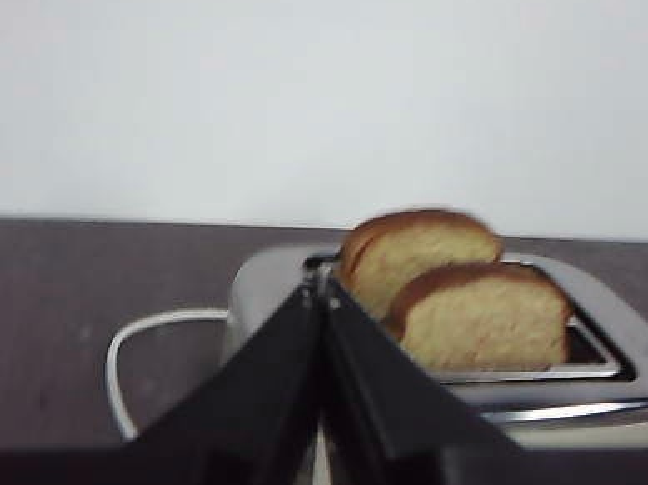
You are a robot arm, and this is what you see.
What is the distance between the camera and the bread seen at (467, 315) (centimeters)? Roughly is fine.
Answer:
38 centimeters
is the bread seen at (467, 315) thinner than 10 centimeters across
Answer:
Yes
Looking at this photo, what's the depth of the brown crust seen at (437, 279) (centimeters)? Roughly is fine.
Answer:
38 centimeters
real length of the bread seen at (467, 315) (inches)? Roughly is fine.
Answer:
4 inches
